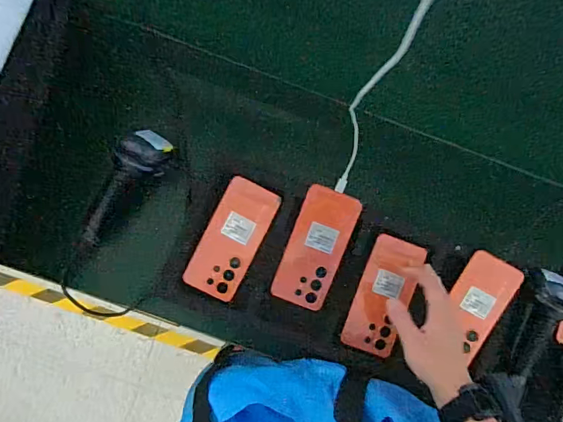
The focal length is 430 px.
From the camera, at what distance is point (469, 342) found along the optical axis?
1.880 feet

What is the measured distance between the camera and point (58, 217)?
1.866 ft

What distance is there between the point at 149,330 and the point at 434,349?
1.060 m

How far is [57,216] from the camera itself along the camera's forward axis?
56.8cm

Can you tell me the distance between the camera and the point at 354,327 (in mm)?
589

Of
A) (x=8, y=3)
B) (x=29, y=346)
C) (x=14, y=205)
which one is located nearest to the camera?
(x=8, y=3)

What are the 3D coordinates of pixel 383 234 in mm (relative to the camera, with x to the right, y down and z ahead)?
(148, 35, 607)

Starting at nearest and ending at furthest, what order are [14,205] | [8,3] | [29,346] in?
[8,3] < [14,205] < [29,346]

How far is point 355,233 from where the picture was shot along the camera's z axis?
597mm

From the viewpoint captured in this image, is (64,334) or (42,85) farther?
(64,334)

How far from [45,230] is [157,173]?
0.513 feet

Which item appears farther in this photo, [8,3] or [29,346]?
[29,346]

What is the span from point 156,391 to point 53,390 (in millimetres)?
298

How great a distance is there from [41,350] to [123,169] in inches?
38.52

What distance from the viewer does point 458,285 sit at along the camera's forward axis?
58.0 centimetres

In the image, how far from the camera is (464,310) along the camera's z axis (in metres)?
0.578

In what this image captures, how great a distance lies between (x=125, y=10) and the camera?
546 mm

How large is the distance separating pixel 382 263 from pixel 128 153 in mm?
375

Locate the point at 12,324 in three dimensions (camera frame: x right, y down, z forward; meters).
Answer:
(-0.788, 0.339, 1.301)

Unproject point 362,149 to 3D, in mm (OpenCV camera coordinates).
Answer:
(115, -85, 602)

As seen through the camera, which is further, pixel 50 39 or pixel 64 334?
pixel 64 334

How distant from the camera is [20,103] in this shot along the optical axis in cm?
51.0

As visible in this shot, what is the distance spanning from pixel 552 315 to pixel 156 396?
110.2 centimetres
